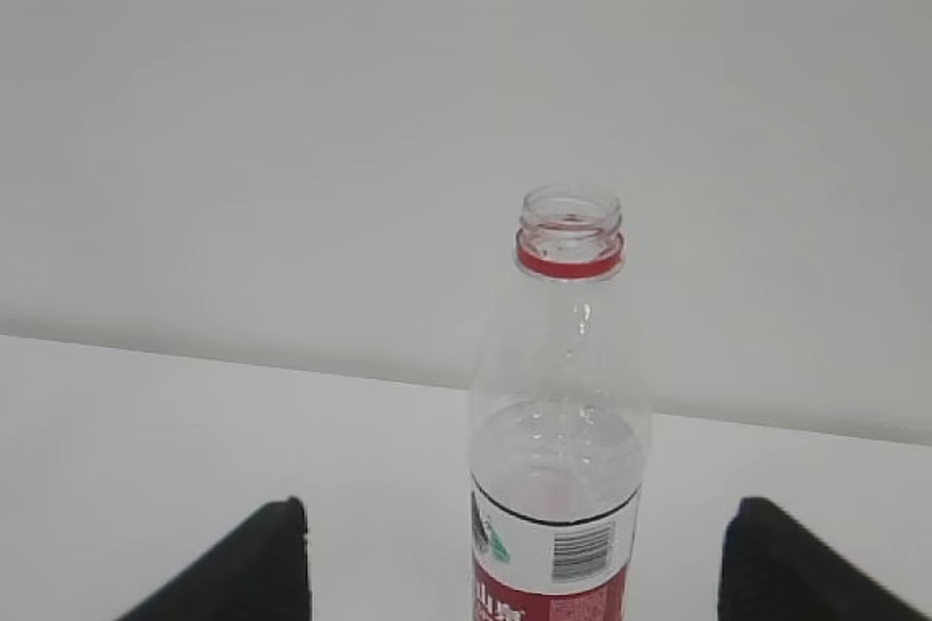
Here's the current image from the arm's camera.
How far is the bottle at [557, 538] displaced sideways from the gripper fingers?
1.7 centimeters right
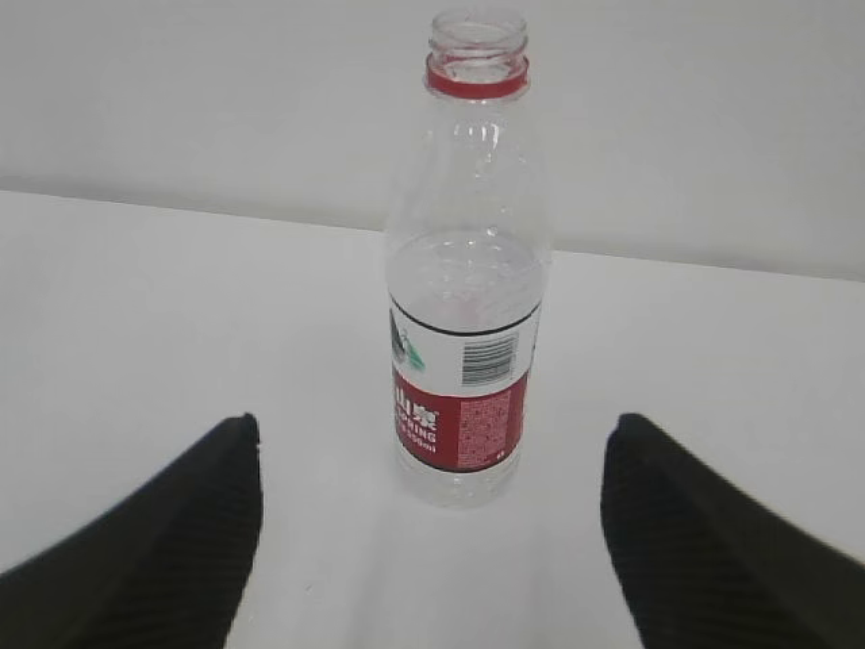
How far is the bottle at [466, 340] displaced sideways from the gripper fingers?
1.6 centimeters right
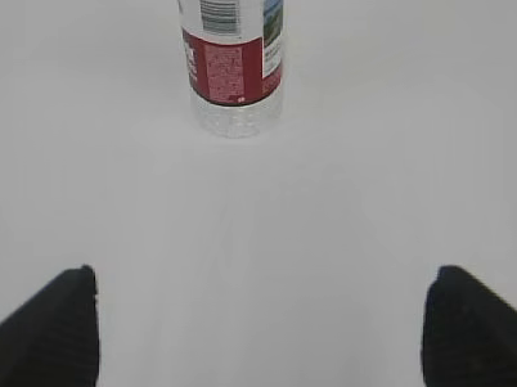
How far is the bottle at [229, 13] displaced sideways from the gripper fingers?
1.0 centimeters left
